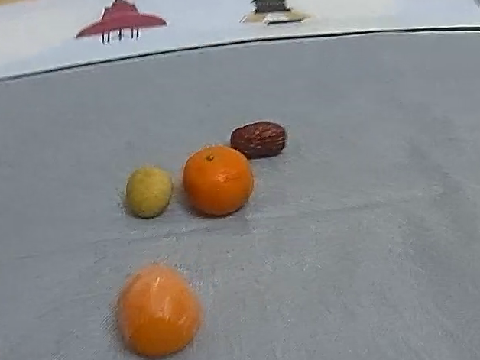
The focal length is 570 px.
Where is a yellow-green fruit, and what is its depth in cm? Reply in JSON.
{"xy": [147, 196], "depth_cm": 29.7}
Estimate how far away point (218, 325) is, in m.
0.250
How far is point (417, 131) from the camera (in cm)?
35.1
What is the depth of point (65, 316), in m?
0.255
